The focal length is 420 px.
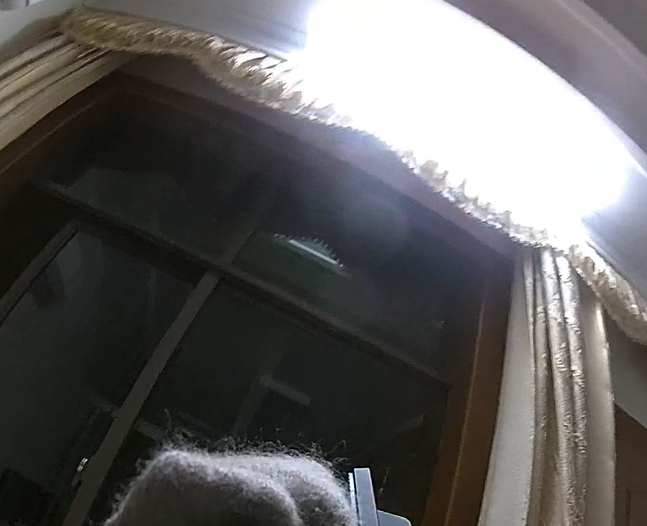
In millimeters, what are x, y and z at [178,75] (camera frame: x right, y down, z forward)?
(-469, -648, 1257)

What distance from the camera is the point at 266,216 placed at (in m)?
1.267

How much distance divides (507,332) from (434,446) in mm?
390

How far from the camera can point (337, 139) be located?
1290 mm

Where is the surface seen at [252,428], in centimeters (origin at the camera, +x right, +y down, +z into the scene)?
(-15.9, 35.9, 87.1)

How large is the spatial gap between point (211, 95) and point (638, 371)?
189.3 centimetres

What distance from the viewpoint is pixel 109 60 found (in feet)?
3.731

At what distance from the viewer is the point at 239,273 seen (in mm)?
1080

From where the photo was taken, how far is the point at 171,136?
1345 mm

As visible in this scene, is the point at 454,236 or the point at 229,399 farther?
the point at 454,236

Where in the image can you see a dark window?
(192, 367)

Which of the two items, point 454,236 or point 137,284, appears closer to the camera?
point 137,284

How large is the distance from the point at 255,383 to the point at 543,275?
0.899 meters

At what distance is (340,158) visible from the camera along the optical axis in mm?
1326

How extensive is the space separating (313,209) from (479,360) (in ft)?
2.252

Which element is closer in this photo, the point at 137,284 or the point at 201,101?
the point at 137,284

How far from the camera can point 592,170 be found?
127.6 cm

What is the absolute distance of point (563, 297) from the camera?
43.56 inches
